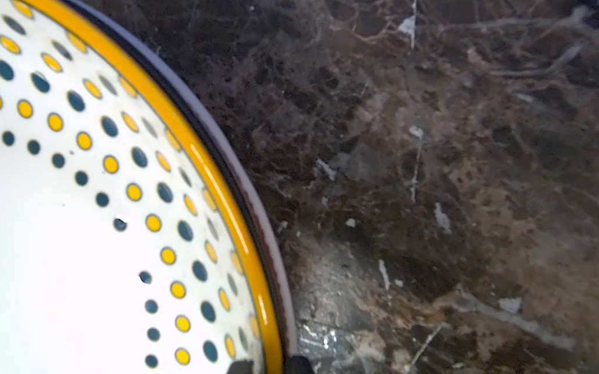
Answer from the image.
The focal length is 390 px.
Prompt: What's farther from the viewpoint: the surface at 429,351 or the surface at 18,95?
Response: The surface at 429,351 sits farther back.

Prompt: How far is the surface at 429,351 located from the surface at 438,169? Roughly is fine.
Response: About 0.06 meters.

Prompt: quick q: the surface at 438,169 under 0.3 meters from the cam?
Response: Yes.

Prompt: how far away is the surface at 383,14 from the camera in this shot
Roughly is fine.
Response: 0.12 meters, roughly.

